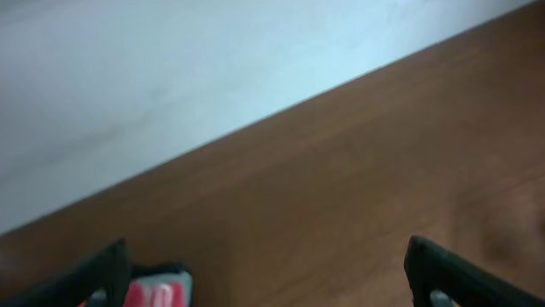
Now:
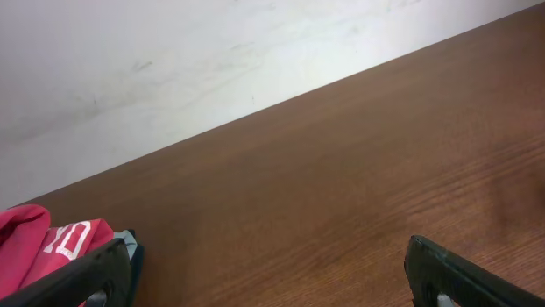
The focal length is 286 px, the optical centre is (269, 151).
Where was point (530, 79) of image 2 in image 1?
[503, 112]
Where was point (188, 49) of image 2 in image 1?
[199, 71]
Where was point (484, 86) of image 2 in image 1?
[465, 115]
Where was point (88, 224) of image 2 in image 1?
[167, 286]
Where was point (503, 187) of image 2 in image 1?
[465, 232]
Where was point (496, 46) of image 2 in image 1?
[482, 61]
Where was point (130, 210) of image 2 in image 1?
[166, 229]
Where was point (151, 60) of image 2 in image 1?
[164, 83]
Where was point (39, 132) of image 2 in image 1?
[64, 154]
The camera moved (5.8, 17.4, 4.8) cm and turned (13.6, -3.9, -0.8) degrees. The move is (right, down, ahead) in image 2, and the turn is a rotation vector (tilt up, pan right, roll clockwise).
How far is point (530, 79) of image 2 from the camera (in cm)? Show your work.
In image 1: (503, 112)
Lens distortion: small
With the camera's turn undone = (503, 112) rotated by (-13.6, 3.9, 0.8) degrees = (537, 184)
Shift in y = 184 - 79 = 105 px
Pixels from centre = 184 - 151 = 33 px
Depth = (focal length * move down - pixels from centre * move ahead) / shift = (286 * 17.4 - 33 * 4.8) / 105 = (4976.4 - 158.4) / 105 = 4818 / 105 = 45.9 cm
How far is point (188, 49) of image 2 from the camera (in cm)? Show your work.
In image 1: (199, 71)
Lens distortion: small
With the camera's turn undone = (199, 71) rotated by (-13.6, 3.9, 0.8) degrees = (222, 141)
Shift in y = 141 - 49 = 92 px
Pixels from centre = 141 - 151 = -10 px
Depth = (focal length * move down - pixels from centre * move ahead) / shift = (286 * 17.4 - (-10) * 4.8) / 92 = (4976.4 - (-48)) / 92 = 5024.4 / 92 = 54.6 cm
